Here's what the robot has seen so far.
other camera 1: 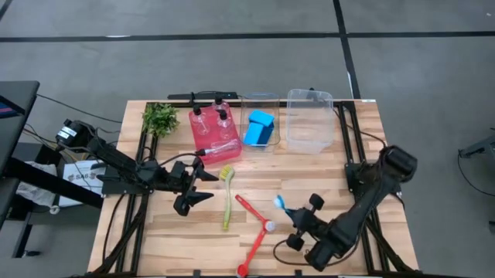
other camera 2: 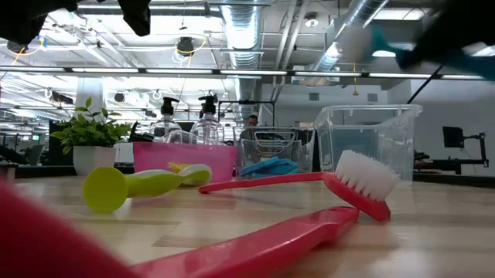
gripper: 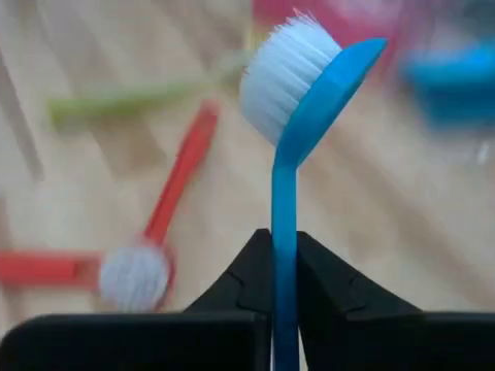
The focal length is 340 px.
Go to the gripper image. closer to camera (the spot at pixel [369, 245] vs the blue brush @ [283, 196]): the blue brush @ [283, 196]
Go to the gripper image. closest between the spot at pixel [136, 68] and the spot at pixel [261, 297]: the spot at pixel [261, 297]
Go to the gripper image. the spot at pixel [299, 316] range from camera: 8.7 cm
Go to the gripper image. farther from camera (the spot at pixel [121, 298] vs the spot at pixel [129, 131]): the spot at pixel [129, 131]
